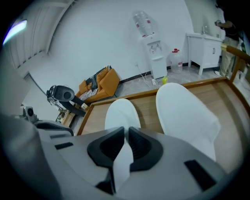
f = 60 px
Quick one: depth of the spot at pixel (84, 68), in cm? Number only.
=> 145.8
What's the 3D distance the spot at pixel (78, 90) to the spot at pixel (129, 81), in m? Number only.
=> 2.315
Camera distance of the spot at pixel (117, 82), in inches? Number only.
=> 60.1
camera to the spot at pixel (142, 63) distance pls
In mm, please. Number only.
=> 1252
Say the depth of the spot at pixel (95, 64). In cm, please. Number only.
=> 138.0
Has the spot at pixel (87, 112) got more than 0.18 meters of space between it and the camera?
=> Yes.
